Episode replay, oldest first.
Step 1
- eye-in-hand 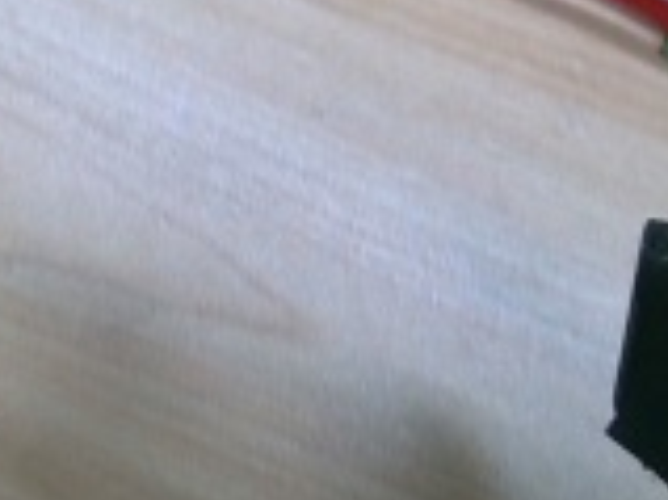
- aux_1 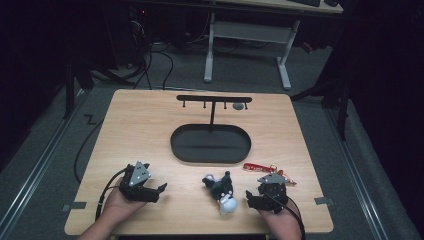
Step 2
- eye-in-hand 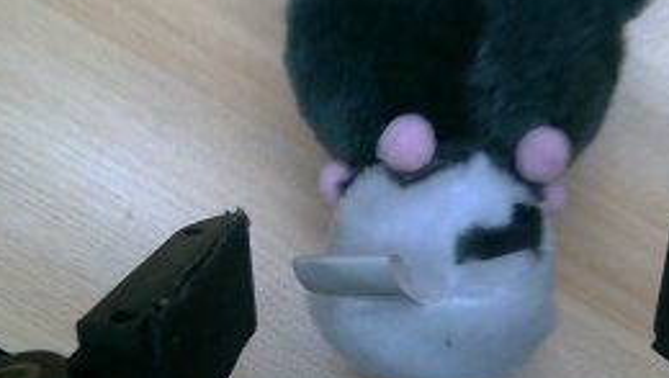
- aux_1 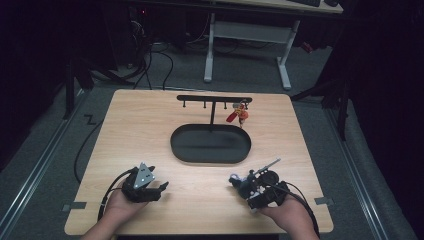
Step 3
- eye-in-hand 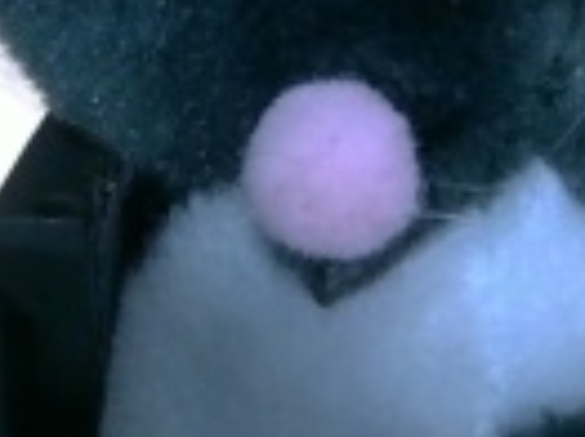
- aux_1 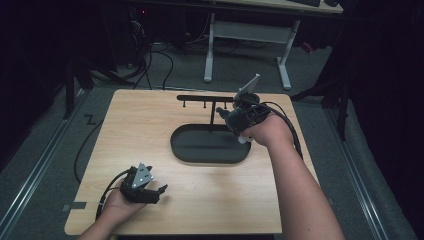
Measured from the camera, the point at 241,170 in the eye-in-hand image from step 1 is 0.130 meters away.
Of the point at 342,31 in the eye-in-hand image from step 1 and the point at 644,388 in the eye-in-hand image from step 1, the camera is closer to the point at 644,388 in the eye-in-hand image from step 1.
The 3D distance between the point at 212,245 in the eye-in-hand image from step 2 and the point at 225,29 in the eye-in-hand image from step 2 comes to 0.085 meters.
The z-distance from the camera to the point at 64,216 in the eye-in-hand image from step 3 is 0.077 meters.
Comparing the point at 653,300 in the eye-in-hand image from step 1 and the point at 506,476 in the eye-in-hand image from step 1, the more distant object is the point at 506,476 in the eye-in-hand image from step 1.
